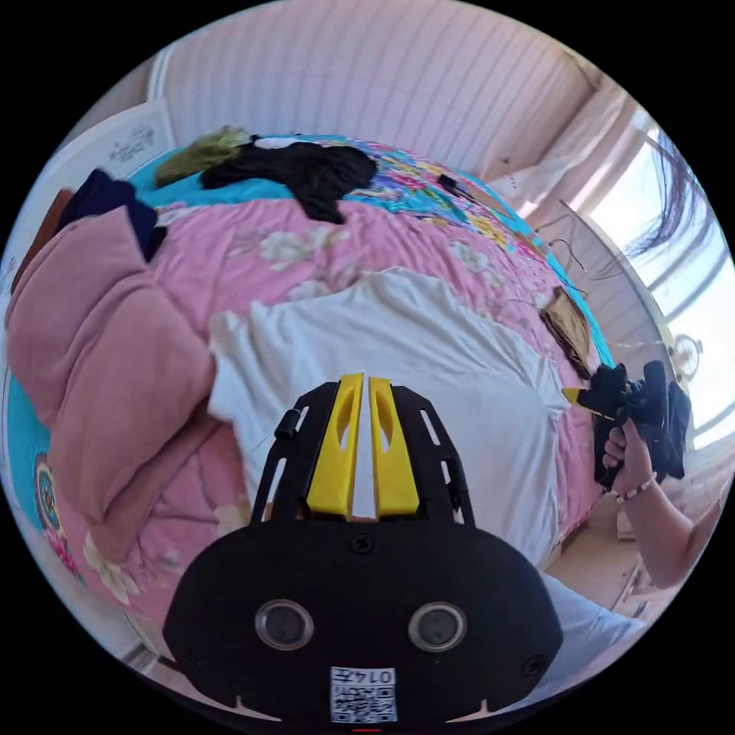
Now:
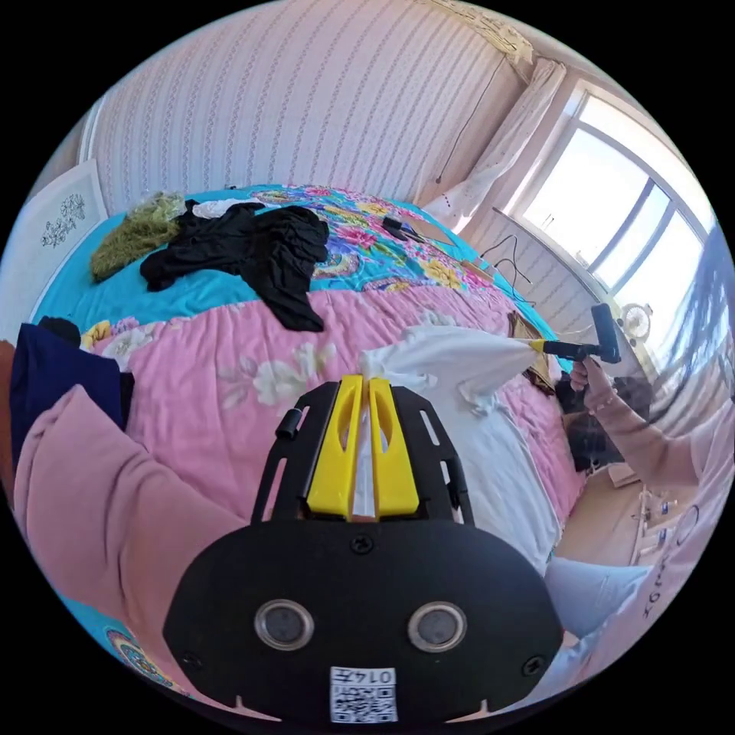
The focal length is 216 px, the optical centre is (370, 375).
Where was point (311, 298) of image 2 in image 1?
[341, 203]
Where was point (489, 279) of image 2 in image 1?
[542, 257]
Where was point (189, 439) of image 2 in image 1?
[189, 271]
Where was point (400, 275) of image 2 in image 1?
[441, 214]
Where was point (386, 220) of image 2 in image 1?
[442, 177]
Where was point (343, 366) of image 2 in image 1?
[351, 249]
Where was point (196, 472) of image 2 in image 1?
[179, 293]
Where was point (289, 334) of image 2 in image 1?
[309, 221]
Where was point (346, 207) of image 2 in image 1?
[404, 161]
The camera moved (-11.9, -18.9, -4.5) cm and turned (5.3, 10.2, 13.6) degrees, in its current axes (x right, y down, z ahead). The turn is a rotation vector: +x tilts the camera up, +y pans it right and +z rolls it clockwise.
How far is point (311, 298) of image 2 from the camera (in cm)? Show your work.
Match in image 1: (341, 203)
Lens distortion: too large to triangulate
Depth by eye ≈ 55.5 cm
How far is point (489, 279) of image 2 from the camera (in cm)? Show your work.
Match in image 1: (542, 257)
Lens distortion: too large to triangulate
Depth by eye ≈ 114.2 cm
